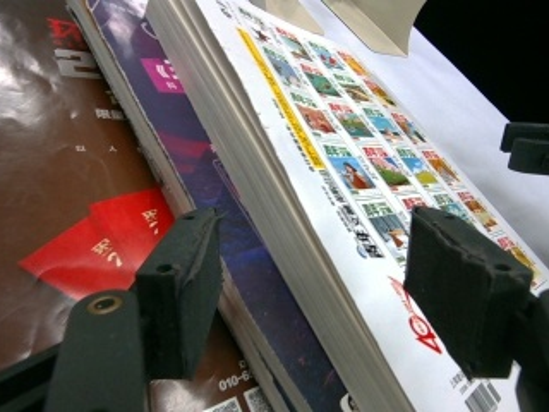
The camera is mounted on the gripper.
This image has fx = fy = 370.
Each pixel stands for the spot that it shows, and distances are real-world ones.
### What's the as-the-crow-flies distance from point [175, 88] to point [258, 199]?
0.080 metres

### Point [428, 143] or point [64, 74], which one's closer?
point [64, 74]

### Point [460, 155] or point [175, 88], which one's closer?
point [175, 88]

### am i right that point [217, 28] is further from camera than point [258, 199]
yes

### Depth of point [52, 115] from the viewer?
0.167 metres

